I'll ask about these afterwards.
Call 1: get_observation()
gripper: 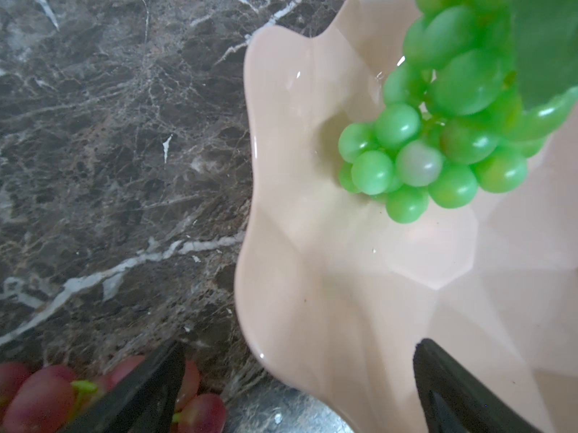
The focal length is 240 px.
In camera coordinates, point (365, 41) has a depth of 0.137m.
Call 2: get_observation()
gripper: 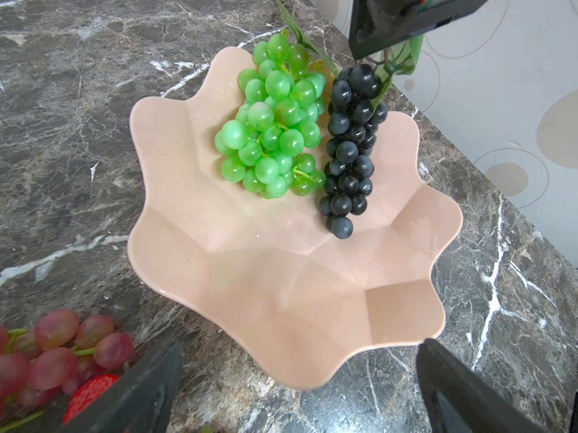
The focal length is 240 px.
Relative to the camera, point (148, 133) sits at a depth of 0.163m.
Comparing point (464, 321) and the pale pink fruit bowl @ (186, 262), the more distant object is point (464, 321).
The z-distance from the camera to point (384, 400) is 0.191m.
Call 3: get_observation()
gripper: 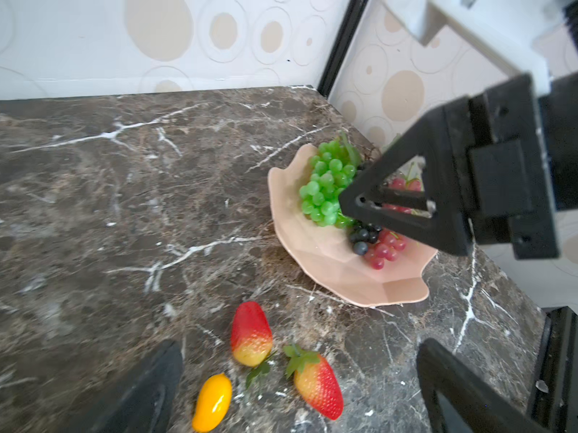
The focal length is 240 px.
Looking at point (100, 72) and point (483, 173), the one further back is point (100, 72).
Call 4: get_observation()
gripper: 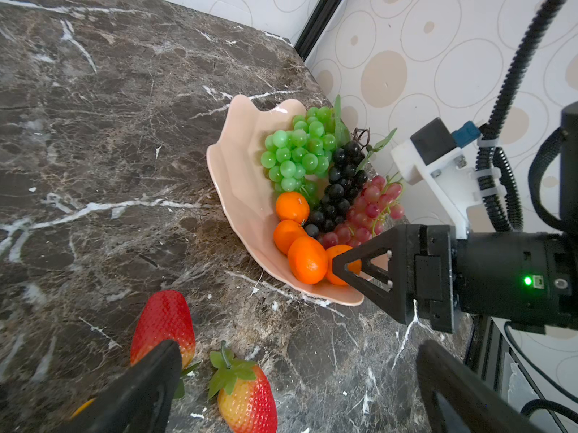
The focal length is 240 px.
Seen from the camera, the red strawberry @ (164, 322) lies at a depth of 0.176m.
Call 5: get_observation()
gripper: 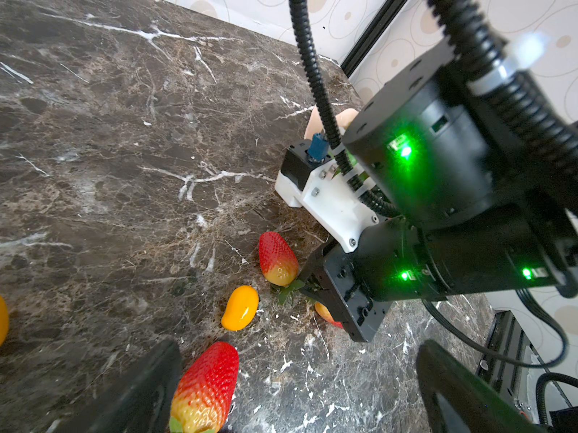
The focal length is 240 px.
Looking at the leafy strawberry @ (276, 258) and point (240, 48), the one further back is point (240, 48).
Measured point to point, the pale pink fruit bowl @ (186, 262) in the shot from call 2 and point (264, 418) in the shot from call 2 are 0.115m apart.
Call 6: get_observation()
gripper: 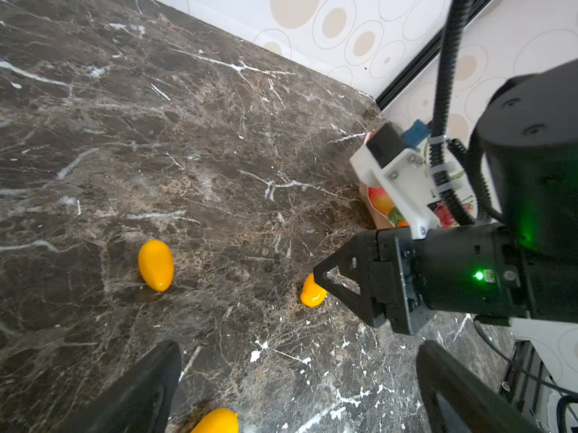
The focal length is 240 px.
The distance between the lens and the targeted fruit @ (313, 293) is 0.261m.
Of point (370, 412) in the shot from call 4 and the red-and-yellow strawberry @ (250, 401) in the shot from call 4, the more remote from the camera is point (370, 412) in the shot from call 4.
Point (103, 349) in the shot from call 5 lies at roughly 0.177m from the camera.
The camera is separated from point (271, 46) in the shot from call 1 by 0.102m.
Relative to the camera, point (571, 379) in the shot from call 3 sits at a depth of 0.353m.
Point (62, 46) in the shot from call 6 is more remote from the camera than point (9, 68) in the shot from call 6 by 0.036m.
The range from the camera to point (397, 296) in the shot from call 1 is 0.138m.
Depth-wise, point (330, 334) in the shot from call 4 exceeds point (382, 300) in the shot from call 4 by 0.090m.
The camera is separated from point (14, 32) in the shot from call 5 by 0.247m.
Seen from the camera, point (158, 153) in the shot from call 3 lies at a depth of 0.373m.
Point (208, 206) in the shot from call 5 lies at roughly 0.270m from the camera.
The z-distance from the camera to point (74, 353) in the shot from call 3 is 0.217m.
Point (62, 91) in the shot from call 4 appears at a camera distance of 0.241m.
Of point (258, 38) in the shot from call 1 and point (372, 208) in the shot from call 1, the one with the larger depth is point (372, 208) in the shot from call 1.
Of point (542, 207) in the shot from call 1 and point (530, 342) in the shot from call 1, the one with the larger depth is point (542, 207) in the shot from call 1.
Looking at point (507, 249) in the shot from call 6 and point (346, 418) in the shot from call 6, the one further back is point (346, 418) in the shot from call 6.
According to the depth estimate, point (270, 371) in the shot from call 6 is 0.220m from the camera.
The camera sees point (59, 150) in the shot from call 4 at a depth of 0.217m.
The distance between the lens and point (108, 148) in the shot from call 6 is 0.235m.
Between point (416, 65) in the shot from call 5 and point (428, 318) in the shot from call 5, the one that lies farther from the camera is point (428, 318) in the shot from call 5.
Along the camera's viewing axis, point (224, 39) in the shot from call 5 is 0.431m out.
